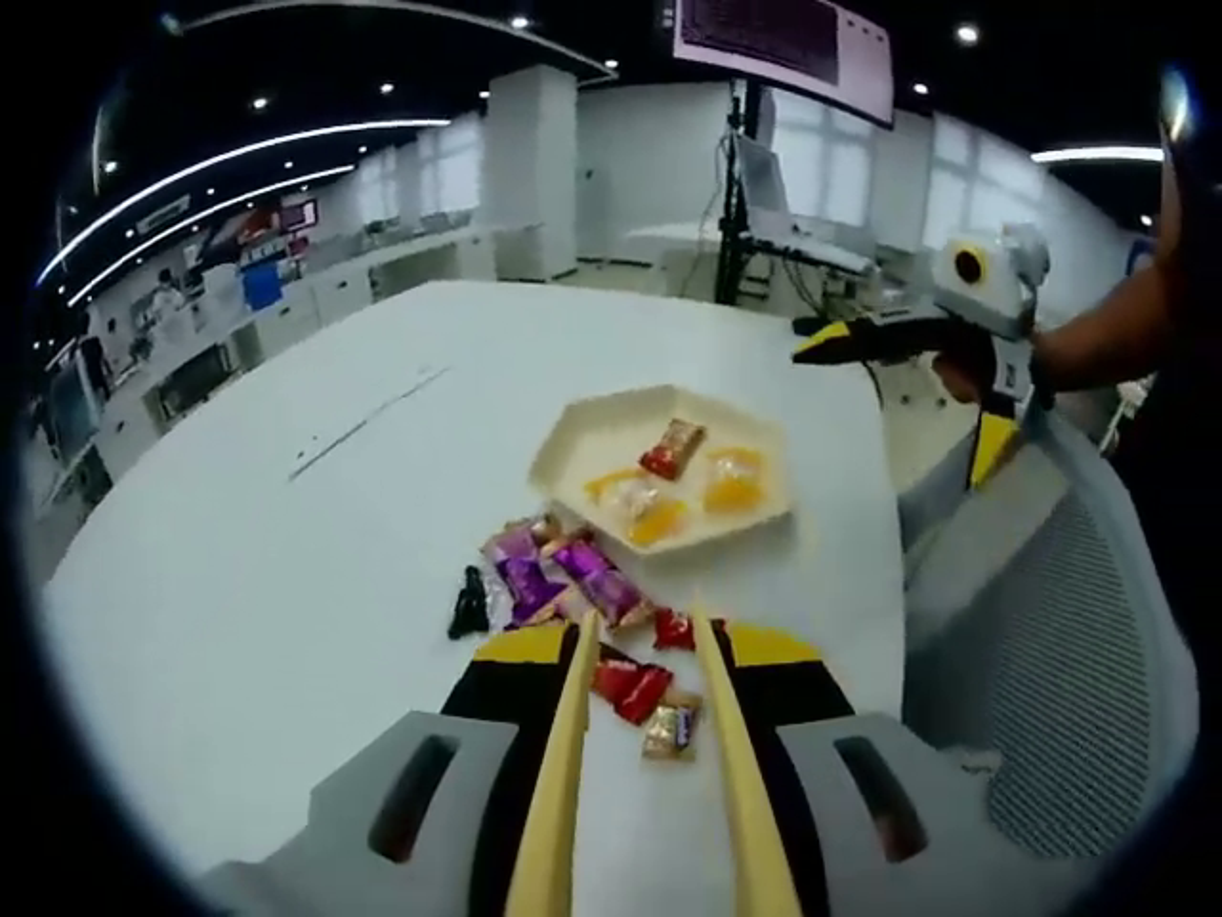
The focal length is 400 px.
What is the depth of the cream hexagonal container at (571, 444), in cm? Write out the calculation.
True size ≈ 20.6 cm
Edge pixels: (540, 488), (783, 451)
Size in pixels = √((783 − 540)² + (488 − 451)²) = 246 px
Distance = focal length × true size / size in pixels = 400 × 20.6 / 246 = 33.5 cm
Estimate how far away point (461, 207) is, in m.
4.074
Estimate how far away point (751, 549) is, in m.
0.283
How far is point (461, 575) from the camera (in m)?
0.253
